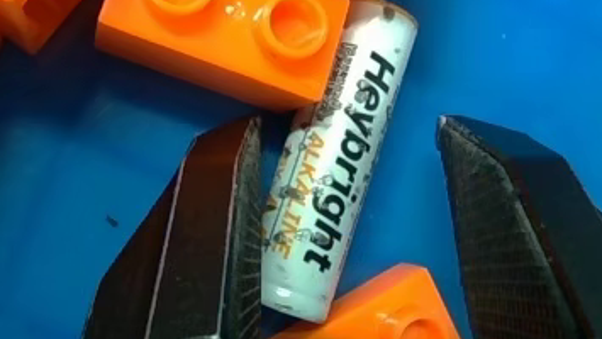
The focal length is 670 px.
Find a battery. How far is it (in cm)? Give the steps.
Position in the image: (334, 156)
Edge pixels: (280, 313), (378, 1)
Apparent span = √((378 - 280)² + (313 - 1)²) = 327 px
Physical span ≈ 5.0 cm
Distance from the camera = focal length · physical span / apparent span = 670 · 5.0 / 327 = 10.2 cm
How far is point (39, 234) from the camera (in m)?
0.098
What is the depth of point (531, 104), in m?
0.124
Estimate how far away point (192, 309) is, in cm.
6.2
